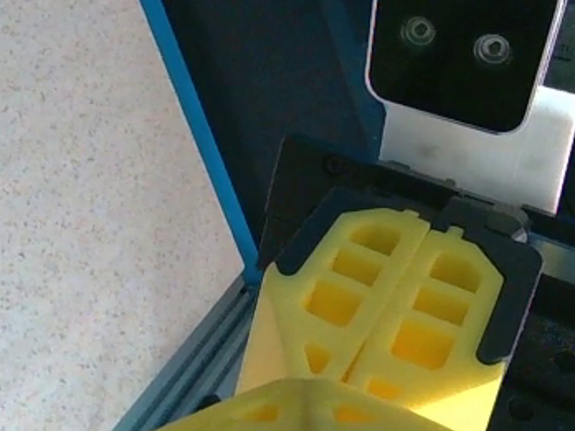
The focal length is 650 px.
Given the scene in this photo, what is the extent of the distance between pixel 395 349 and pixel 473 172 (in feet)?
0.236

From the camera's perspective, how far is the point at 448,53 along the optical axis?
0.151 metres

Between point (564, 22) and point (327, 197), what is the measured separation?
0.222 feet

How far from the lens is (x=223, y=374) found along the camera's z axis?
2.151 feet

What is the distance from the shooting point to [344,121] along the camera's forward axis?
0.714m

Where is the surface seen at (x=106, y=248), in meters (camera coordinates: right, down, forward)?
(-0.149, 0.027, 0.534)

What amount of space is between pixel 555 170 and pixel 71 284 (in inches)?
15.80

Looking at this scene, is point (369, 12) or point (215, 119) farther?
point (215, 119)

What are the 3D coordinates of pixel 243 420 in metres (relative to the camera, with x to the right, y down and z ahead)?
(-0.005, 0.025, 0.079)

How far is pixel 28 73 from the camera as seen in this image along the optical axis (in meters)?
0.496

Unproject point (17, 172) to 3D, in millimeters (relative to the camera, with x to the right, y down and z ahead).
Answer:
(-195, -31, 464)

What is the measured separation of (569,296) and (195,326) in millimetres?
496

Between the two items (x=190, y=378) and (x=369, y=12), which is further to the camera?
(x=369, y=12)

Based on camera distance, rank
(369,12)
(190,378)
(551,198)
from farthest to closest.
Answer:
(369,12) → (190,378) → (551,198)

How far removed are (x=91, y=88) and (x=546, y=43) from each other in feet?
1.602

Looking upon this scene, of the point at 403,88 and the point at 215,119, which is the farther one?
the point at 215,119

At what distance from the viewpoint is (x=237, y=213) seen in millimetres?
771

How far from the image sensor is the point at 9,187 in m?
0.455

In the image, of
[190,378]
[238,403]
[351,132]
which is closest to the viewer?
[238,403]

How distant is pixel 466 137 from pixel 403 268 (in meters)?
0.054

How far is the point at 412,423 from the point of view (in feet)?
0.253

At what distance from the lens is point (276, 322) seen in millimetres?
123

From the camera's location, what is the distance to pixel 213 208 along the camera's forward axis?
0.712 m
